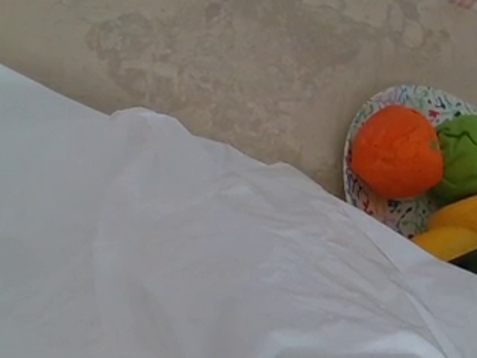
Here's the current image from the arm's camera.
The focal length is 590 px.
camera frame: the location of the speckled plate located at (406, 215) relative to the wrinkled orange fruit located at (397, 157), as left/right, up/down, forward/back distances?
right by 0.019 m, down by 0.037 m and forward by 0.050 m

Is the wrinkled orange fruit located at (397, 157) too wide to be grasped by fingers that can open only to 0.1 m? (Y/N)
N

